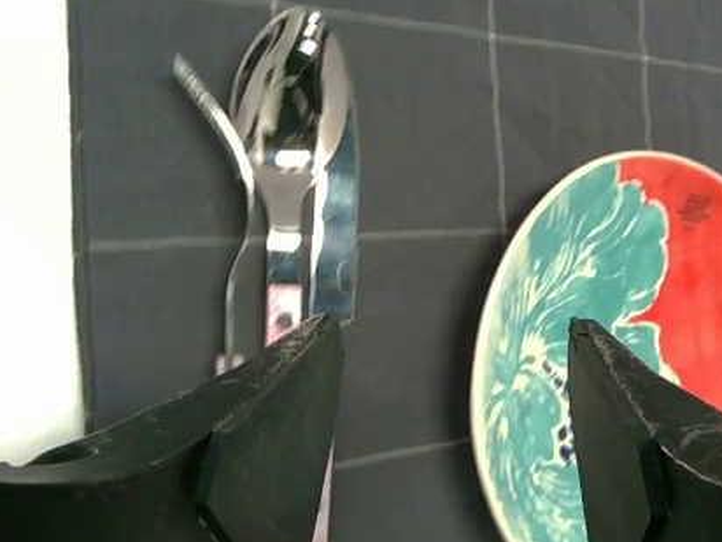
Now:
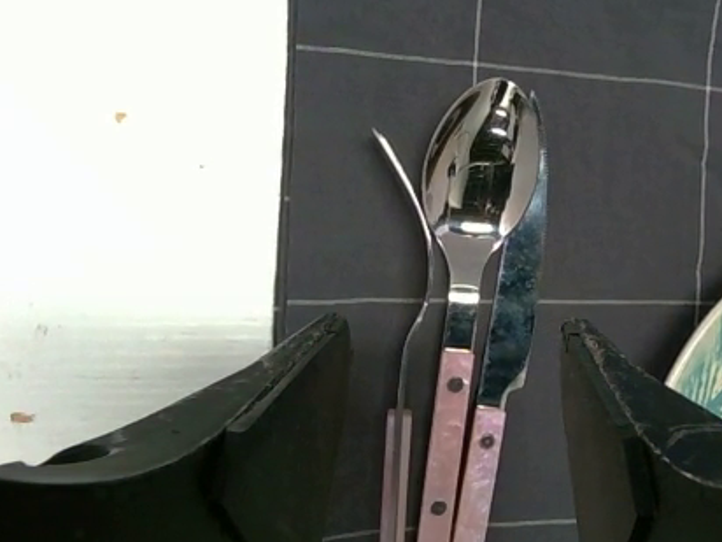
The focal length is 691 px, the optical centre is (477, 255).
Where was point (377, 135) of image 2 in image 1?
[177, 70]
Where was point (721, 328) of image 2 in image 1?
[528, 246]
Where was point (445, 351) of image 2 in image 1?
[271, 290]
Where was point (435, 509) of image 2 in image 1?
hidden
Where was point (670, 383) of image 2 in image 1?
[491, 296]
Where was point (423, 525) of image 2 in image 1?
hidden
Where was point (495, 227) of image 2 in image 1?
[309, 162]
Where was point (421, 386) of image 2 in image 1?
[249, 328]
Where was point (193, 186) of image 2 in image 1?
out of view
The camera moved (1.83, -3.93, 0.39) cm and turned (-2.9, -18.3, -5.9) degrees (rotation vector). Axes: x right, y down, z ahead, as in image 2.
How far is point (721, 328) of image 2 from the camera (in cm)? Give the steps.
Match in image 1: (528, 246)
Lens distortion: small
Without the rotation = (528, 246) rotated by (2.9, 18.3, 5.9) degrees = (766, 226)
Parallax in y = 226 - 328 = -102 px
Pixels from centre = 226 - 255 = -29 px
Depth = (focal length * move down - pixels from centre * move ahead) / parallax = (691 * (-3.93) - (-29) * 0.39) / (-102) = (-2715.63 - (-11.31)) / (-102) = -2704.32 / (-102) = 26.5 cm
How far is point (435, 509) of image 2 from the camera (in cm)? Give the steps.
Match in image 1: hidden, so can't triangulate
Depth by eye: about 24.8 cm
